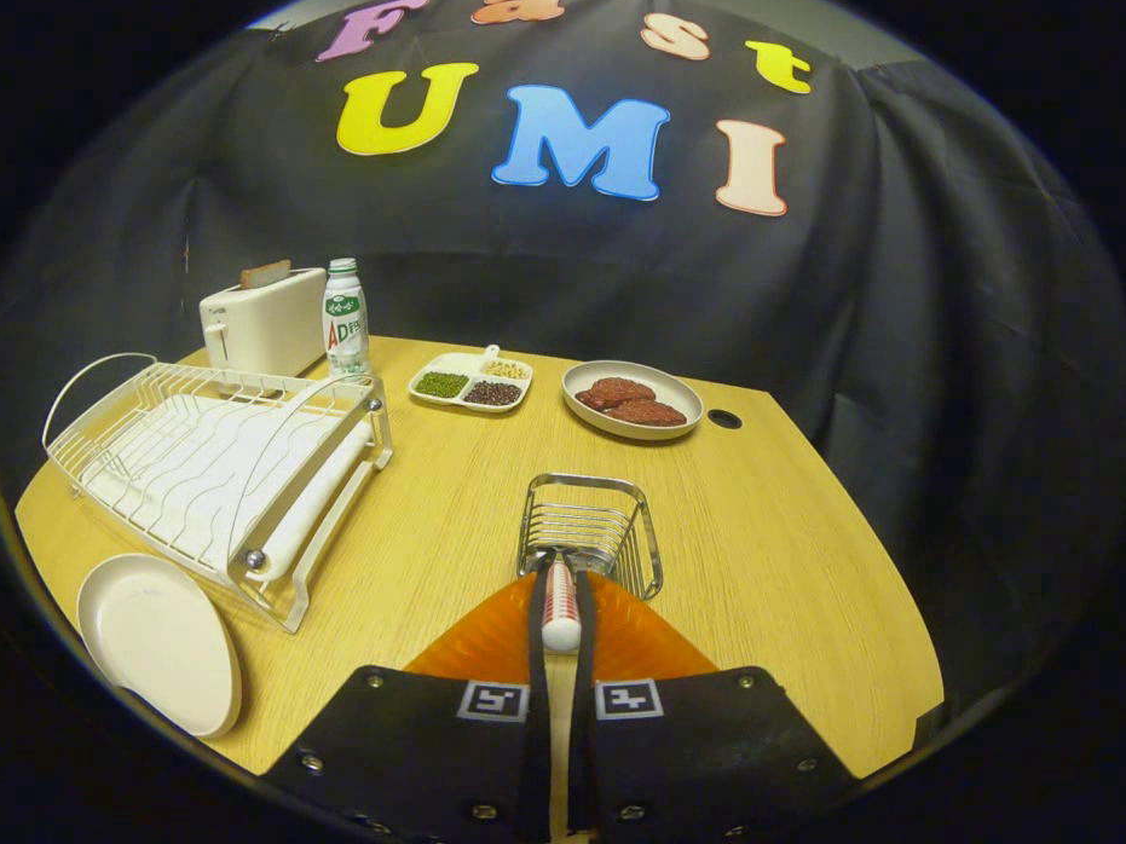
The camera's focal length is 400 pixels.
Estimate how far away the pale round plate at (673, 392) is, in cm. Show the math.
Actual span ≈ 20.5 cm
Edge pixels: (562, 386), (702, 414)
Apparent span = sqrt((702 - 562)^2 + (414 - 386)^2) = 143 px
Depth = focal length * actual span / apparent span = 400 * 20.5 / 143 = 57.3 cm
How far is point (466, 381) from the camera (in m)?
0.548
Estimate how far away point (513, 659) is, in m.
0.081
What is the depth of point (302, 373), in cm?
51.8
